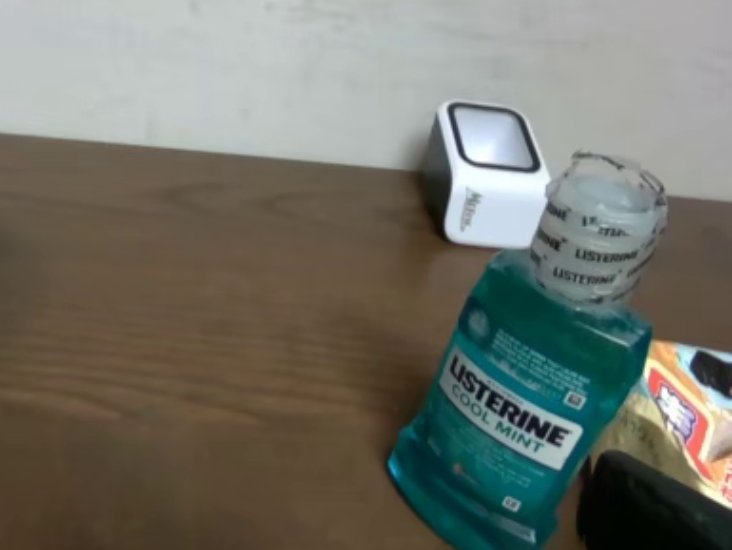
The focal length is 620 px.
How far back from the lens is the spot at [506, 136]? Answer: 21.6 inches.
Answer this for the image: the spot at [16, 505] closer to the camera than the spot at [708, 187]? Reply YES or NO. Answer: YES.
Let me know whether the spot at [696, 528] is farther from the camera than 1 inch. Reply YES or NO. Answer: YES.
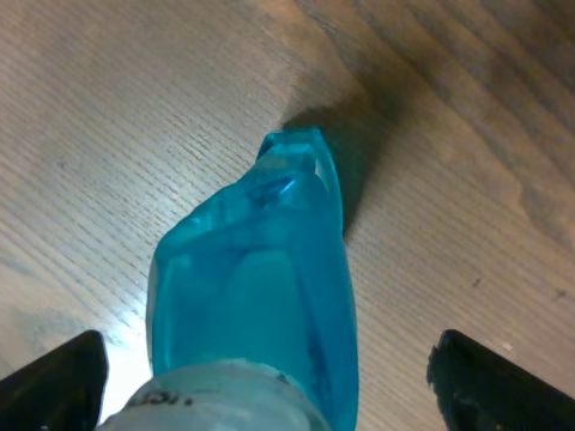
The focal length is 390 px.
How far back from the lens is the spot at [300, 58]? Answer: 6.7 inches.
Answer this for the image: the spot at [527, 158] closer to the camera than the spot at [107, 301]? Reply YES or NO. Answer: YES.
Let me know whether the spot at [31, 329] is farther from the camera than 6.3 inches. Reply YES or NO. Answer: YES.
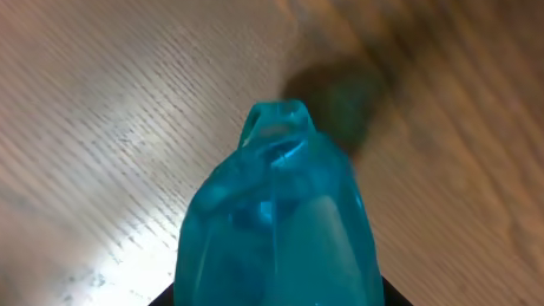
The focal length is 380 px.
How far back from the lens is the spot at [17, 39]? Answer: 8.2 inches.
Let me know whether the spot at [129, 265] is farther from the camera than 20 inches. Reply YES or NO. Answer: NO.
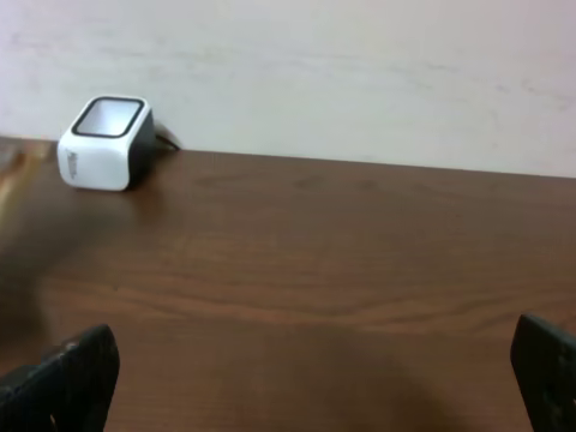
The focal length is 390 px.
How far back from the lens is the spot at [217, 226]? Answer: 17.5 inches.
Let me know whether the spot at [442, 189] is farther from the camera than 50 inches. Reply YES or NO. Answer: NO.
